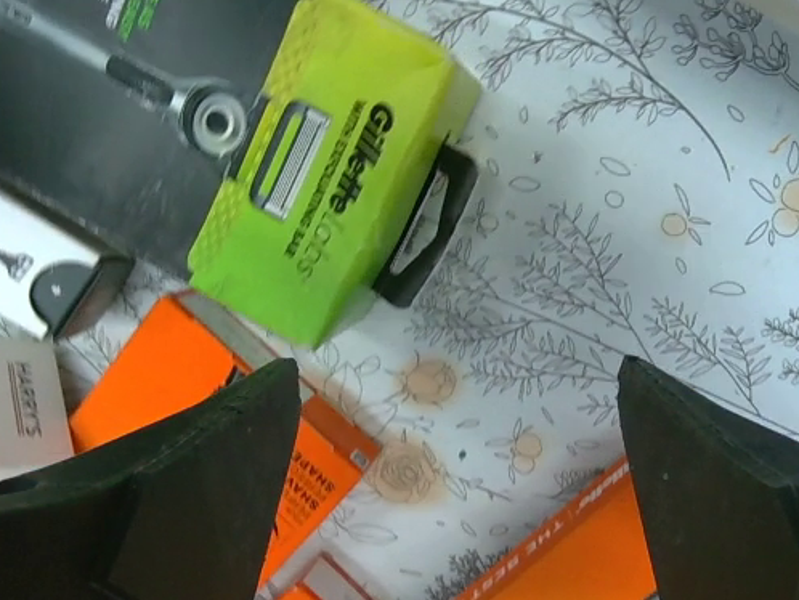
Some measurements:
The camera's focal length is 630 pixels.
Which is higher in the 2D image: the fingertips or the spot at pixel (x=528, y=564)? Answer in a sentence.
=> The fingertips are higher in the 2D image.
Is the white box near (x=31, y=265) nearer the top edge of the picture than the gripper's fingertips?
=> Yes.
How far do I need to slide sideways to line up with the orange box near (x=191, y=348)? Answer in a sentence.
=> Measured sideways from the fingers, the position of the orange box near (x=191, y=348) is 3.9 inches left.
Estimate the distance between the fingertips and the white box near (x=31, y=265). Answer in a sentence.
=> The separation between the fingertips and the white box near (x=31, y=265) measures 5.7 inches.
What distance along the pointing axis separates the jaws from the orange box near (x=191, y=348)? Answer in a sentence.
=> The forward distance from the fingertips along the gripper's pointing direction to the orange box near (x=191, y=348) is 2.0 inches.
